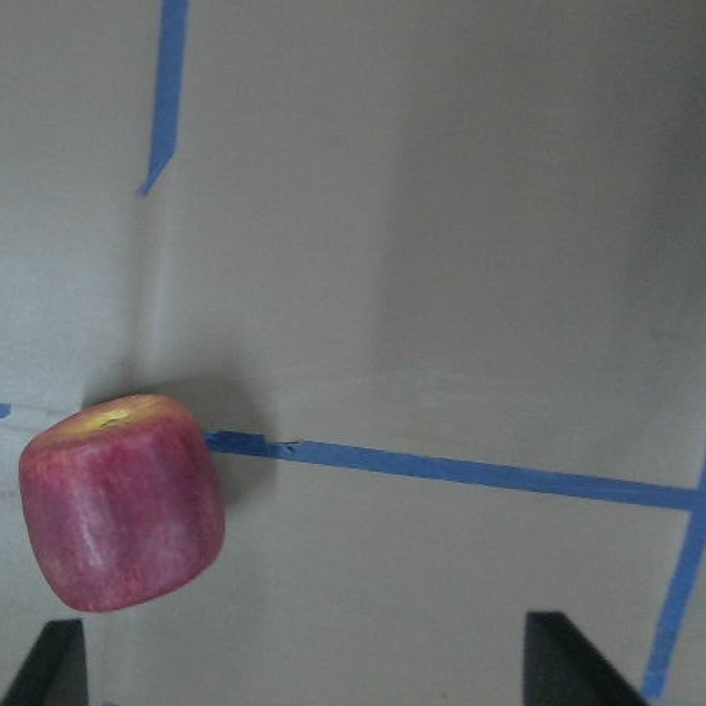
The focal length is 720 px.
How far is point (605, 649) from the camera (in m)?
0.324
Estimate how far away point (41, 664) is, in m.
0.126
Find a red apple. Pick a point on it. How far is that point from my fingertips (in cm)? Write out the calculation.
Where the fingertips would meet: at (299, 632), depth ≈ 16.0 cm
Red apple: at (121, 492), depth ≈ 25.0 cm
Forward = object depth − fingertip depth = 25.0 − 16.0 = 9.0 cm
Right of the fingertips ≈ -5.5 cm
Down from the fingertips ≈ -1.6 cm
Total distance = √(forward² + right² + down²) = √(9.0² + (-5.5)² + (-1.6)²) = 10.7 cm
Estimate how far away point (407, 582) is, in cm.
32.0
